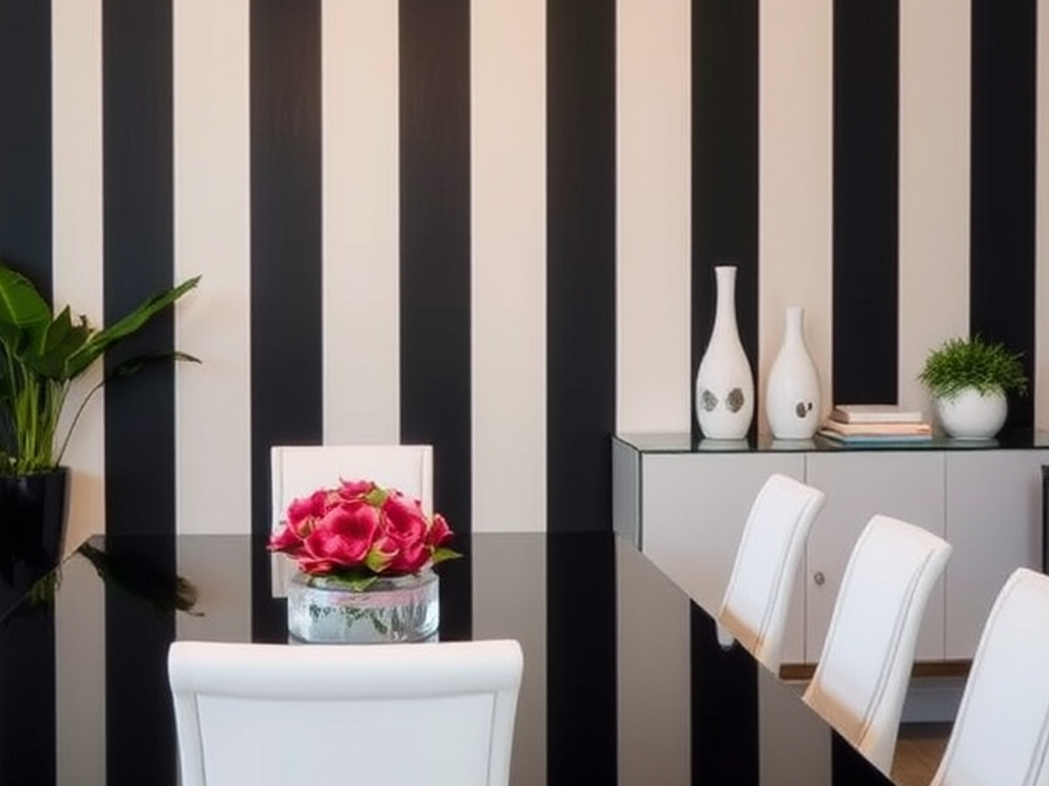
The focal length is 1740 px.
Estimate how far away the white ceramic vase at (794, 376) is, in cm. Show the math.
Opposite edges: (794, 306), (793, 447)
Physical size ≈ 37.9 cm
Apparent size = √((794 − 793)² + (447 − 306)²) = 141 px
Distance from the camera = focal length × physical size / apparent size = 1740 × 37.9 / 141 = 467.7 cm
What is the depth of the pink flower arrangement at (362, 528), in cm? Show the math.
Opposite edges: (270, 538), (453, 540)
Physical size ≈ 24.5 cm
Apparent size = √((453 − 270)² + (540 − 538)²) = 183 px
Distance from the camera = focal length × physical size / apparent size = 1740 × 24.5 / 183 = 233.0 cm
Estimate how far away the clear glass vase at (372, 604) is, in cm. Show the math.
Opposite edges: (286, 611), (440, 608)
Physical size ≈ 20.7 cm
Apparent size = √((440 − 286)² + (611 − 608)²) = 154 px
Distance from the camera = focal length × physical size / apparent size = 1740 × 20.7 / 154 = 233.9 cm
